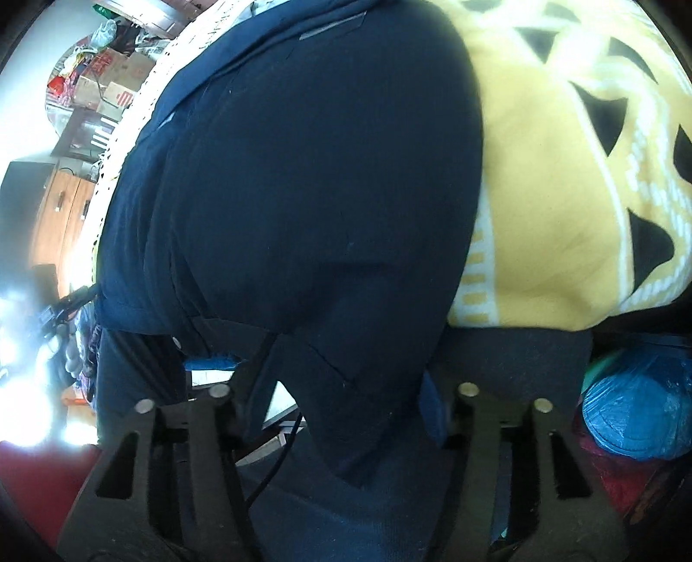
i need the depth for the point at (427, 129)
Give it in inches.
It's about 3.5 inches away.
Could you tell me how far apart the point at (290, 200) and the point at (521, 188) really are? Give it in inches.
3.7 inches or so.
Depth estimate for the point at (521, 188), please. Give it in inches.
Approximately 3.0 inches.
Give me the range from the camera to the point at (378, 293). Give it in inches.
Roughly 3.9 inches from the viewpoint.
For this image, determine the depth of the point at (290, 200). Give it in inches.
About 4.2 inches from the camera.
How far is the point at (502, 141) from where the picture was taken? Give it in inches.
I'd say 3.1 inches.
